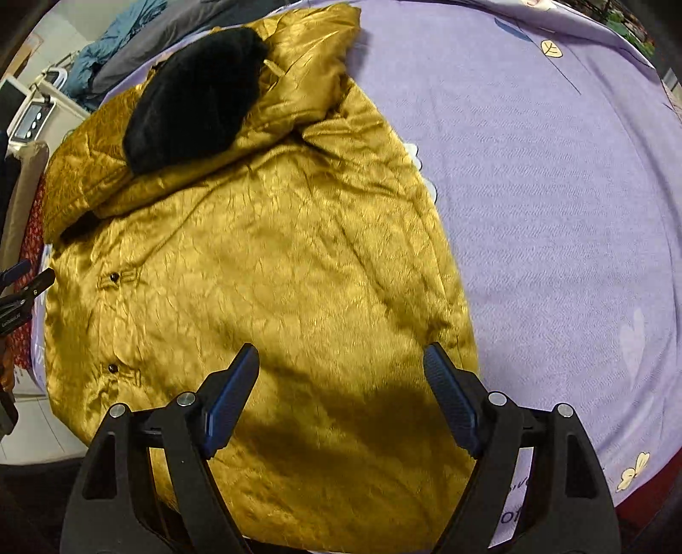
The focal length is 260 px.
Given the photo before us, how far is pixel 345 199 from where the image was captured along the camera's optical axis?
158 millimetres

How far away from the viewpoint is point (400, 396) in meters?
0.13

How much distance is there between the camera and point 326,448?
0.13 m

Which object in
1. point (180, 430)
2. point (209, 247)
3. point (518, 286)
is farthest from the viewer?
point (209, 247)

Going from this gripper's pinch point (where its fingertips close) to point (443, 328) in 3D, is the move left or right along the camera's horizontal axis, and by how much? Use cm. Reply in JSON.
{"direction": "right", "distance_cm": 5.3}

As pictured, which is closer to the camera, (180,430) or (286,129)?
(180,430)

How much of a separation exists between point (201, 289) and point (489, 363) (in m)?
0.19

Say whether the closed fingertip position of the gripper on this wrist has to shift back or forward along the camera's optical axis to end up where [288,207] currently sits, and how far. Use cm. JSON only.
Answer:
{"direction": "forward", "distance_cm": 3.6}

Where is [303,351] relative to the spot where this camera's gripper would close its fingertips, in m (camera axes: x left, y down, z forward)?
(0.022, 0.005, 0.017)

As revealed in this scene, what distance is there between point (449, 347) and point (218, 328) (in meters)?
0.14

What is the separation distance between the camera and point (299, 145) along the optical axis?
177 mm

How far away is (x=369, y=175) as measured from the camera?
156 mm

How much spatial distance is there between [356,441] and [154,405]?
161 mm

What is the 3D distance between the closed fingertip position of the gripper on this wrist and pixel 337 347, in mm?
14

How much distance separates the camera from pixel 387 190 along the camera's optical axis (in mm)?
151

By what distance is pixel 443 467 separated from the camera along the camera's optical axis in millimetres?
115

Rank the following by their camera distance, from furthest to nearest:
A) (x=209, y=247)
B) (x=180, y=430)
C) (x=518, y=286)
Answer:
1. (x=209, y=247)
2. (x=518, y=286)
3. (x=180, y=430)

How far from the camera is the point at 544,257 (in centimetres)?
12.8

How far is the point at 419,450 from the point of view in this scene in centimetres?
12.3

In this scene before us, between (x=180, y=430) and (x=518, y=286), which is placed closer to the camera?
(x=180, y=430)

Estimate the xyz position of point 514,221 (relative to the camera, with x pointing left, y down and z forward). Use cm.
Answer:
(-11.2, -3.7, 13.8)

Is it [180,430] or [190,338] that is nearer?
[180,430]

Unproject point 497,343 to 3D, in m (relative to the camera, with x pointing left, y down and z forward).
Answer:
(-0.090, 0.037, 0.128)

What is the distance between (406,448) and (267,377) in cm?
9.3

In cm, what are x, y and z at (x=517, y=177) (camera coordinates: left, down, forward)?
(-12.4, -7.1, 14.3)

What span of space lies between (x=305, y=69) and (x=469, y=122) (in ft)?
0.44

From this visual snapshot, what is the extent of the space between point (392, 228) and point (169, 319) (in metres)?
0.17
